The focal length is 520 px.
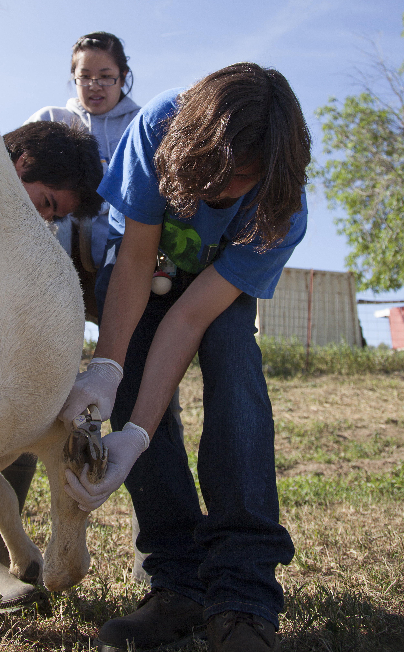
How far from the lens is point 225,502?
1515 mm

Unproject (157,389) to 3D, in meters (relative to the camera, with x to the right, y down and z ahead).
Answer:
(-0.15, 0.21, 1.70)

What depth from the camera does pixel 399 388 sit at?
789 centimetres

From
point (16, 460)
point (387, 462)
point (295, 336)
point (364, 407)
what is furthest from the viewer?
point (295, 336)

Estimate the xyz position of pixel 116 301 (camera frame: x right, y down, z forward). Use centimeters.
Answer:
(-30, -9, 181)

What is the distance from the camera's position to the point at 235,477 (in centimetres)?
152

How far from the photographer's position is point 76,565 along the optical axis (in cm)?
155

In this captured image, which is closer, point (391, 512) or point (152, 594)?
point (152, 594)

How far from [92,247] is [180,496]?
3.86 ft

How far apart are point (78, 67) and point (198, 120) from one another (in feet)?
5.39

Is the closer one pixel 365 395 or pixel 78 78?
pixel 78 78

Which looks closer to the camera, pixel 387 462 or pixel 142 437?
pixel 142 437

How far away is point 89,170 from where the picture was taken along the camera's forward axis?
87.7 inches

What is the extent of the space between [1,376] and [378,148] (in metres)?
12.0

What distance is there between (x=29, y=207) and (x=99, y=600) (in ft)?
4.35

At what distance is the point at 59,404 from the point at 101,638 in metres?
0.73

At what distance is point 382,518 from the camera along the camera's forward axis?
281 centimetres

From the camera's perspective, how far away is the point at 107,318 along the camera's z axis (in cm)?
179

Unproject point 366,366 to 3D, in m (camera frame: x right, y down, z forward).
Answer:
(2.97, 0.72, 9.42)

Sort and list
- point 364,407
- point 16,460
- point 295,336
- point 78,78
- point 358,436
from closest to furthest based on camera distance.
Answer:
point 16,460
point 78,78
point 358,436
point 364,407
point 295,336

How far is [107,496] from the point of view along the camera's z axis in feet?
4.66

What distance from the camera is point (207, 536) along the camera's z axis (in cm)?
156

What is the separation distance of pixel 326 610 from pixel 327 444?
362 centimetres
